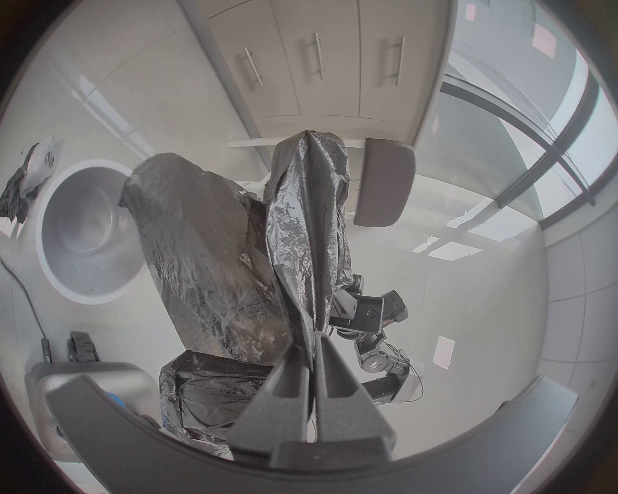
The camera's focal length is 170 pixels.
- If you measured from the camera, would pixel (402, 285) or pixel (191, 148) be closer?
- Pixel (191, 148)
- Out of pixel (444, 198) and pixel (404, 175), which is closer in?
- Pixel (404, 175)
- distance from camera to pixel (181, 129)? Round it.
- 41 centimetres
- Can you tell how far pixel (354, 196) is from the camera? Round it.
- 95 centimetres
- Please give distance of pixel (191, 148) from pixel (429, 178). Round it.
- 171 centimetres
- Report the depth value at pixel (429, 178). Round it.
- 123 centimetres
- Could you work out the distance between pixel (354, 196) and pixel (404, 175)? Round it.
- 44 centimetres
